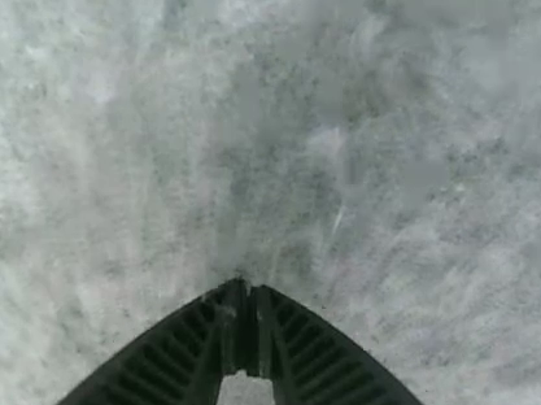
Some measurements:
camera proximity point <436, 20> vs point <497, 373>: Point <436, 20>
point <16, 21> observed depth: 11.9cm
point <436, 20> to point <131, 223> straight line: 7.8cm
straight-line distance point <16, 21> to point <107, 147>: 3.0cm
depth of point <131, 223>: 13.1cm
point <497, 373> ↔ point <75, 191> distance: 10.6cm
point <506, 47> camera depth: 12.2cm
